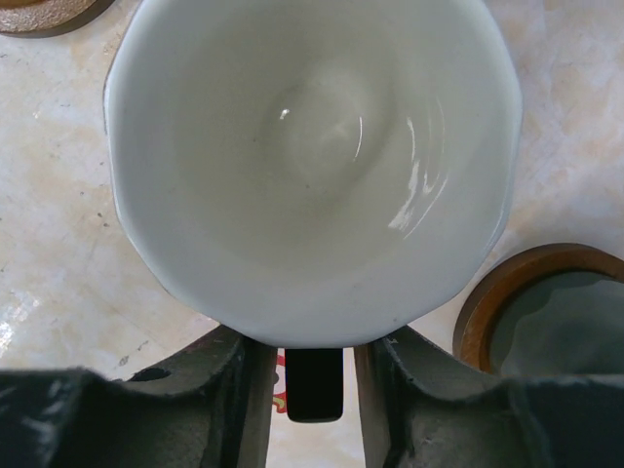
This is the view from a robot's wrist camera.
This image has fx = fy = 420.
Q: Check: the coaster at pixel [507, 284] nearer than 500 mm to camera? Answer in JSON.
A: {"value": true}
Q: What depth does the camera see the surface at [107, 328] at? Report lengths in millimeters. Roughly is fine. Answer in JSON.
A: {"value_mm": 224}
Q: What's the depth to the dark grey-green cup at pixel [596, 322]? Report lengths in millimeters. Roughly is fine. Answer in JSON.
A: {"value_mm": 164}
Q: Where along the depth axis is the surface at [119, 60], counting from the camera? Report lengths in millimeters. Roughly is fine. Answer in JSON.
A: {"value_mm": 77}
Q: Which has the lower depth value, the surface at [432, 389] or the surface at [526, 71]? Answer in JSON.
A: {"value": "surface at [432, 389]"}
